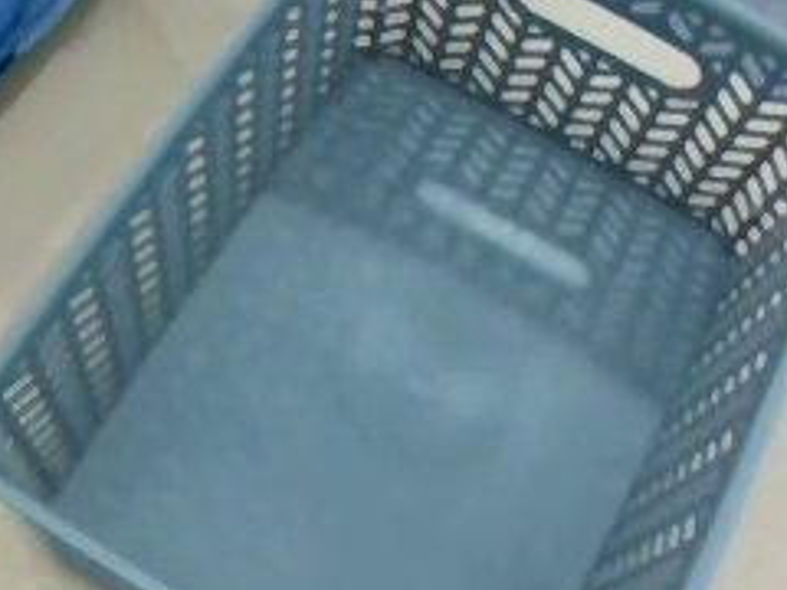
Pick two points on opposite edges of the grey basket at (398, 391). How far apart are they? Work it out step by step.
Actual span ≈ 22.1 cm
Edges: (154, 145), (746, 484)
Span in the image = sqrt((746 - 154)^2 + (484 - 145)^2) = 682 px
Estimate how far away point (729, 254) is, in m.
0.529
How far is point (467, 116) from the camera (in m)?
0.542
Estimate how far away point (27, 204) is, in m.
0.512
